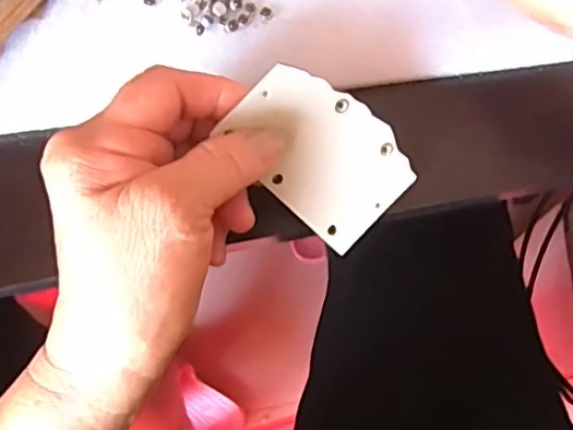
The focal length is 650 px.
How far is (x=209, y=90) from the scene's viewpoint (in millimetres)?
259

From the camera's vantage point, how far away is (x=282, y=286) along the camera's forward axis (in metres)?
1.04

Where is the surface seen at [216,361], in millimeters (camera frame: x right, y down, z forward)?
(-109, 231, 1023)

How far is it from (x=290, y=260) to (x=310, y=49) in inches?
28.89

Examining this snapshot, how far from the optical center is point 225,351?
3.364 feet

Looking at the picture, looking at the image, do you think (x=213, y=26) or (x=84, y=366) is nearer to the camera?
(x=84, y=366)

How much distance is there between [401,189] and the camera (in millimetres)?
299

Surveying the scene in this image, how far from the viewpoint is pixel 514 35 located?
0.32m

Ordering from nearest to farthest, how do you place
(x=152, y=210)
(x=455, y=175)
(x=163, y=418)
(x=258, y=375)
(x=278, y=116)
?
(x=152, y=210), (x=278, y=116), (x=455, y=175), (x=163, y=418), (x=258, y=375)

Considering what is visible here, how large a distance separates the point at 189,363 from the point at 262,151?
787 mm

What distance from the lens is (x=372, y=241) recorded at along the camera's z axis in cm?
49.5

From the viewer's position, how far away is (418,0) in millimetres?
325

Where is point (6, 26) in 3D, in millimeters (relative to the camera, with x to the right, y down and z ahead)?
(-135, -91, 318)

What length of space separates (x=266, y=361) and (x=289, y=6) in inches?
30.66

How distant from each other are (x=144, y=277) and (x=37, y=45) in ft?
0.52

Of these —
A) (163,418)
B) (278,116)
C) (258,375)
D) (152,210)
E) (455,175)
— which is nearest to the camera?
(152,210)

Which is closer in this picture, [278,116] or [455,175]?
[278,116]

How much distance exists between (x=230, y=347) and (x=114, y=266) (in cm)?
82.3

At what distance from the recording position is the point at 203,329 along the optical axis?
102.2 cm

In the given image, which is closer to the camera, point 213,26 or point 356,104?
point 356,104

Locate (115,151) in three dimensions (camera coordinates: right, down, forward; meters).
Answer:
(-0.061, -0.023, 0.233)

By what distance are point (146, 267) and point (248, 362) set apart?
826 millimetres

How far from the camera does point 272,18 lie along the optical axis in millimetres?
323
